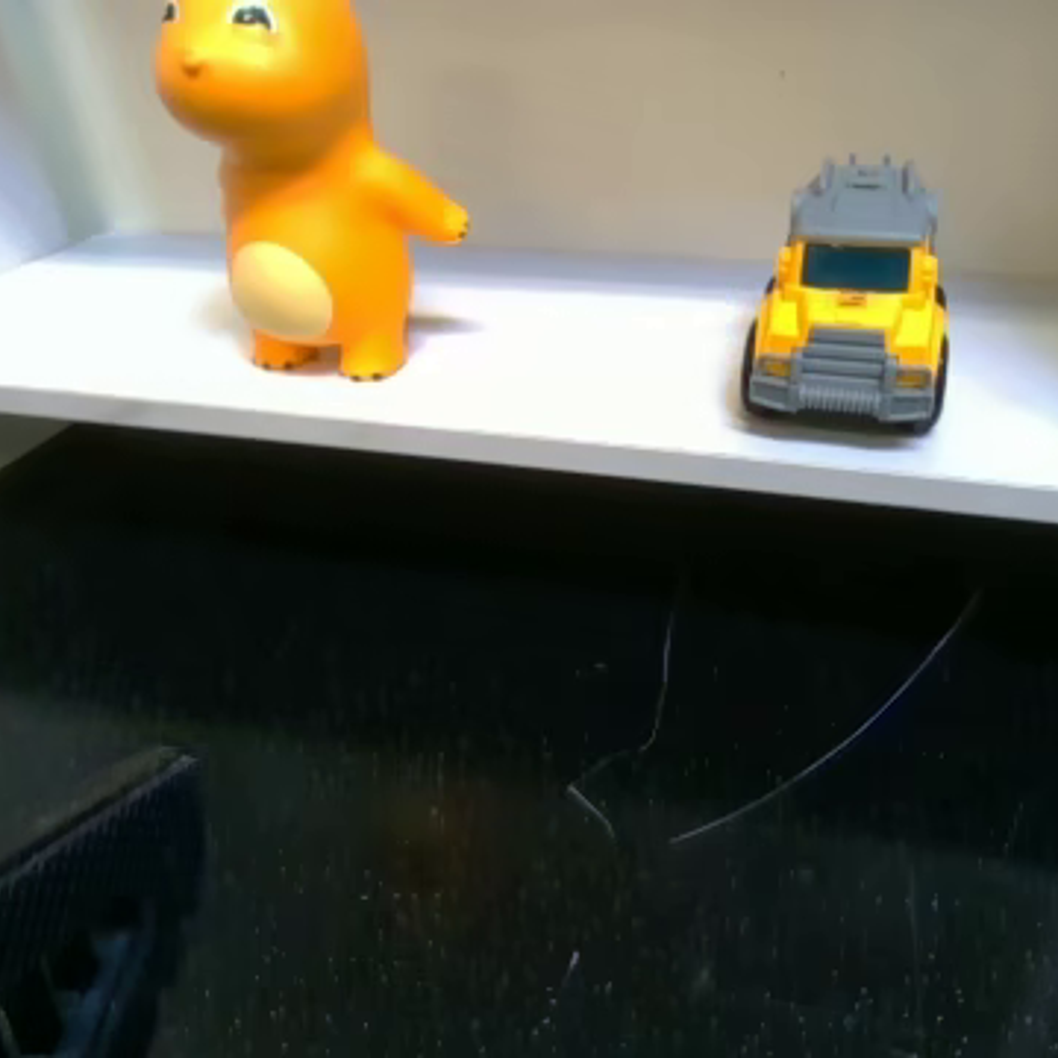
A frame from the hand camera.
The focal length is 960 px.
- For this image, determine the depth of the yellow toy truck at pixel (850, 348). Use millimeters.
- approximately 280 millimeters
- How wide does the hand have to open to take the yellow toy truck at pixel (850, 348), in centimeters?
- approximately 5.2 centimeters
